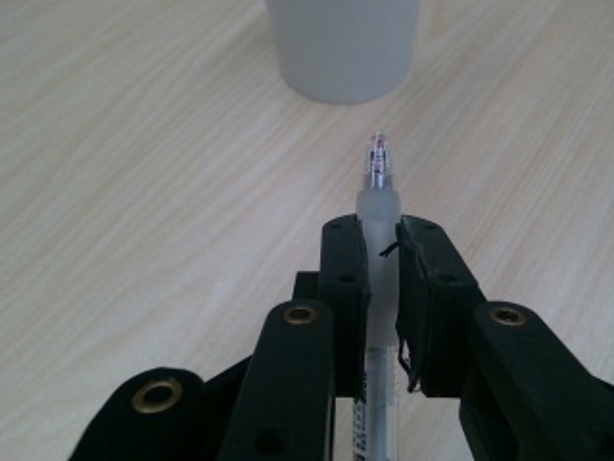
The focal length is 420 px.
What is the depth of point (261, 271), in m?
0.19
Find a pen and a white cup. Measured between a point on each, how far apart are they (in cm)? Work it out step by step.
Pen: pixel (378, 198), depth ≈ 10.5 cm
White cup: pixel (344, 39), depth ≈ 20.5 cm
Gap in the image plane ≈ 8.7 cm
Depth gap = 20.5 − 10.5 = 10.0 cm
Straight-line distance = √(gap in the image plane² + depth gap²) = √(8.7² + 10.0²) = 13.3 cm
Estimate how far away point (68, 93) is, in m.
0.26
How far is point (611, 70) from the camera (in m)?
0.25
